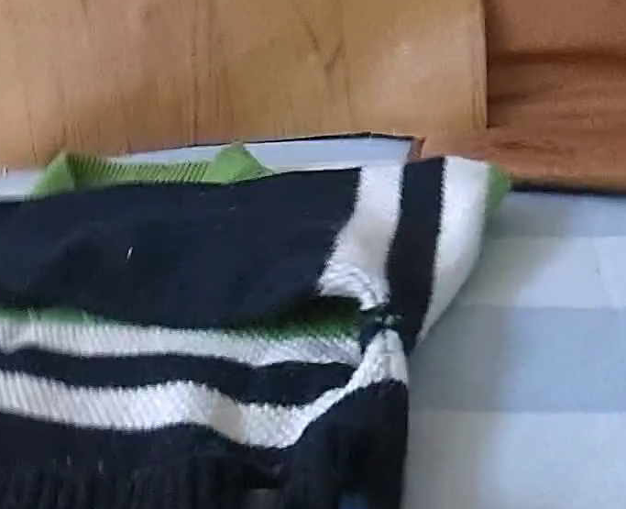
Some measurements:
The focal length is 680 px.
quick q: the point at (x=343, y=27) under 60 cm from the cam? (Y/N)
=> Y.
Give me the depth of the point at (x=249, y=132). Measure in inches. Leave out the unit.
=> 16.7
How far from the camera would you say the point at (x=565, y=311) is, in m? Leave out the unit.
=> 0.250
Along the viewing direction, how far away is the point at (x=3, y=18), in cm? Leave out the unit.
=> 43.5
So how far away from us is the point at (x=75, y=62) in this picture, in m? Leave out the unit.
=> 0.433
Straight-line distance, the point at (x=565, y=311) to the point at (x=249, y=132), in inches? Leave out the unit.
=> 9.6
